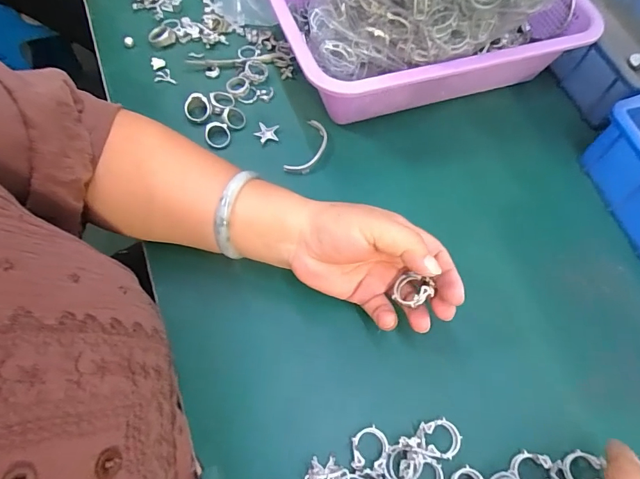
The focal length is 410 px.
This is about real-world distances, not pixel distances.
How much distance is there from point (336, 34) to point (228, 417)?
330 mm

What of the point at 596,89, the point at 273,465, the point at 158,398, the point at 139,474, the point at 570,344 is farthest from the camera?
the point at 596,89

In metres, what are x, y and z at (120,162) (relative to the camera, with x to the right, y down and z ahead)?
(-0.145, -0.056, 0.306)

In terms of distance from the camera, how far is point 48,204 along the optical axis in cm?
27.1

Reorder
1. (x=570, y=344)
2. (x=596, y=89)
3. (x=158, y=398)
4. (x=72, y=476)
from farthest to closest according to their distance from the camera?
(x=596, y=89), (x=570, y=344), (x=158, y=398), (x=72, y=476)

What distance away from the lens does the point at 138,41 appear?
45.2cm

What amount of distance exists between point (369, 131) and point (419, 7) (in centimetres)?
12.9

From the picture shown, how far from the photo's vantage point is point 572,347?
0.332 m

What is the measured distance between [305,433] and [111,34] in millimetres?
448

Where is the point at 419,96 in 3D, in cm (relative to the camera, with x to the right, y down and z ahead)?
(9.8, -14.0, 39.8)

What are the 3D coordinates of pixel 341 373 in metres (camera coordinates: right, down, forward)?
(0.017, 0.103, 0.318)

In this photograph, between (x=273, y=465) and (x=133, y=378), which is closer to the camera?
(x=133, y=378)

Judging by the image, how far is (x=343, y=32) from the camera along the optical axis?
0.365 m

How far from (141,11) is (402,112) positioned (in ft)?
1.037

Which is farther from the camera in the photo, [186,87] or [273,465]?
[186,87]

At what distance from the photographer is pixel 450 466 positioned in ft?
0.947

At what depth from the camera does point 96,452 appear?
201 millimetres

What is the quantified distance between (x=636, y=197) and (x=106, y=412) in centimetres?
43.5

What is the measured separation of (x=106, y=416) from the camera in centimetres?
20.9

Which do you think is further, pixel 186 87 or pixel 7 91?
pixel 186 87

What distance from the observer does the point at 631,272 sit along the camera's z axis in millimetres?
363

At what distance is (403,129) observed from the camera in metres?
0.428

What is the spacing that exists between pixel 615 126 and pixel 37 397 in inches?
17.95
